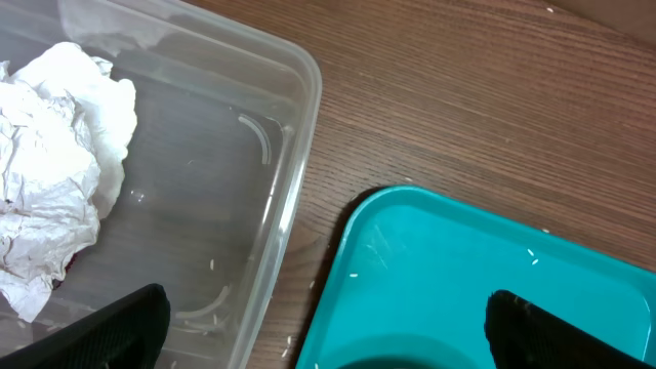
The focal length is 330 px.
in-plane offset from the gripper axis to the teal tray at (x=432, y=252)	right by 8 centimetres / down by 9 centimetres
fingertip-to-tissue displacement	left by 14 centimetres / up by 3 centimetres / forward by 11 centimetres
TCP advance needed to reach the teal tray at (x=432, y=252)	14 centimetres
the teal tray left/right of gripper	right
